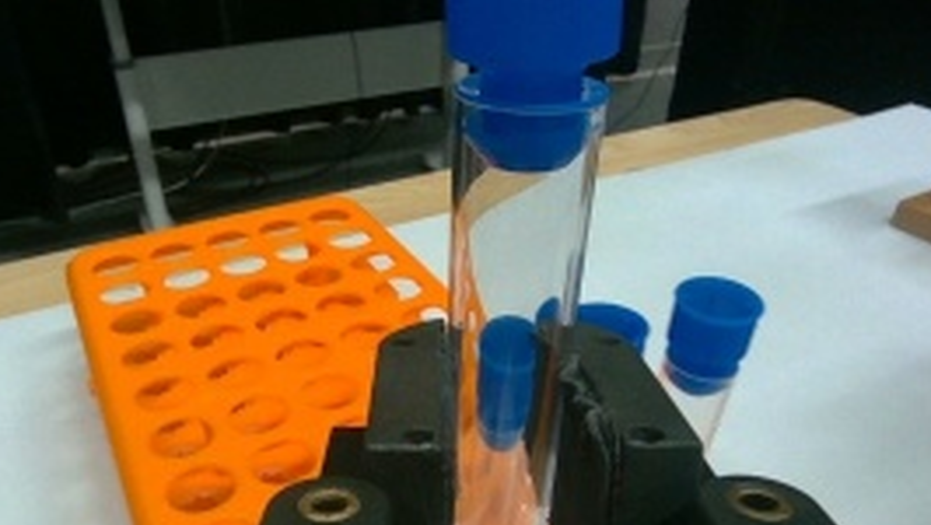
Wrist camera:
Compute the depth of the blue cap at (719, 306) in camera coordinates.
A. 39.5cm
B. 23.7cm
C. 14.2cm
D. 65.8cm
C. 14.2cm

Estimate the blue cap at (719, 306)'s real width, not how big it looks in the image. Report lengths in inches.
0.6in

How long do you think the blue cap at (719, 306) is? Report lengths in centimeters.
2.3cm

